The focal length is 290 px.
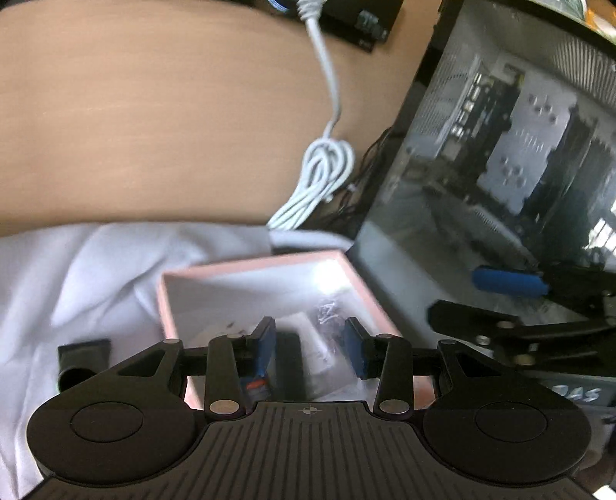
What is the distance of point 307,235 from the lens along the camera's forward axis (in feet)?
1.02

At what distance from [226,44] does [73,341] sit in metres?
0.30

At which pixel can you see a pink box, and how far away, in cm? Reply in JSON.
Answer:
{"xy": [266, 264], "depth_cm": 27.5}

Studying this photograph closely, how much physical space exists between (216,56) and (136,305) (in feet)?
0.81

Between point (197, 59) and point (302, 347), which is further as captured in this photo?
point (302, 347)

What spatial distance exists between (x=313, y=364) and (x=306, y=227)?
0.523 feet

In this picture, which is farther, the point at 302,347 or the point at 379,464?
the point at 302,347

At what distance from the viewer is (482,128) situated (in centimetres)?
19.5

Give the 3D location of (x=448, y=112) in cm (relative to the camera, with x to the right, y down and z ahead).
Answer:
(12.6, -12.6, 21.4)

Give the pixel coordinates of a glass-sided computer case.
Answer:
(501,154)

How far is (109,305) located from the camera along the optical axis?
9.01 inches

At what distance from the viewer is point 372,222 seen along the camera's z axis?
1.008 ft

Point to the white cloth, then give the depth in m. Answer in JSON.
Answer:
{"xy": [77, 269], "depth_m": 0.185}

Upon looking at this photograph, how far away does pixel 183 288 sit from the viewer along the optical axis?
237mm

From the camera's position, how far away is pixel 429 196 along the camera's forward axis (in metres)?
0.25

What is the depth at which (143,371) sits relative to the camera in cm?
7.2

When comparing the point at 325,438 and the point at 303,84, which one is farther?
the point at 303,84

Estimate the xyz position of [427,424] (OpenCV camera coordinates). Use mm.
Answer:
(27, 38, 52)

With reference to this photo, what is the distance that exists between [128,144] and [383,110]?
0.990ft

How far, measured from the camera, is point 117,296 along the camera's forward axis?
0.773ft
